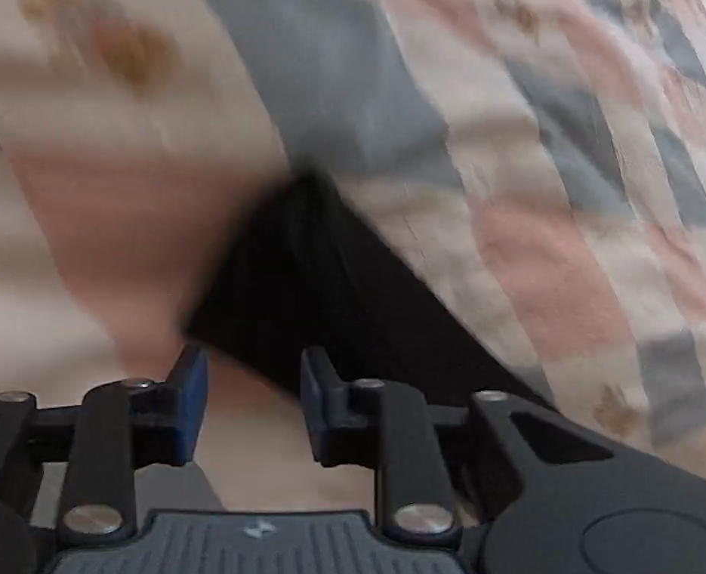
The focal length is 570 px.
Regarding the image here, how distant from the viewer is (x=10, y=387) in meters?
0.186

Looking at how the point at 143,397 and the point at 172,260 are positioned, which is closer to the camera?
the point at 143,397

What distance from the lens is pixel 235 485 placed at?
23.9 cm

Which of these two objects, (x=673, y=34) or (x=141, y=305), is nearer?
(x=141, y=305)

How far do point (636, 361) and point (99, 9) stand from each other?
1.584 ft

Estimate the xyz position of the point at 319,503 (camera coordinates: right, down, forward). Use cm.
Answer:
(-1.4, 10.7, 26.6)

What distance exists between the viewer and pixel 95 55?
8.56 inches

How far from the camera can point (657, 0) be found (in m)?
0.684

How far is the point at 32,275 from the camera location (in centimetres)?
20.0

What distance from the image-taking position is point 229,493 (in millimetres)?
236

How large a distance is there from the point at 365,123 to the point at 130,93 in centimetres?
12.6

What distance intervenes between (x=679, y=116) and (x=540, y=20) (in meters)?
0.330

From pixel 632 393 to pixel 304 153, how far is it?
1.190ft

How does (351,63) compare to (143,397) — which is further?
(351,63)

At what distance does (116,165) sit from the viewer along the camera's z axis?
22.2 cm

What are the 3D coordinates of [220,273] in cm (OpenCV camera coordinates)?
(-5.9, -0.6, 24.7)

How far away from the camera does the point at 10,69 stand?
196 millimetres

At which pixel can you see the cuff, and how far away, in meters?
[293, 270], 0.266 meters
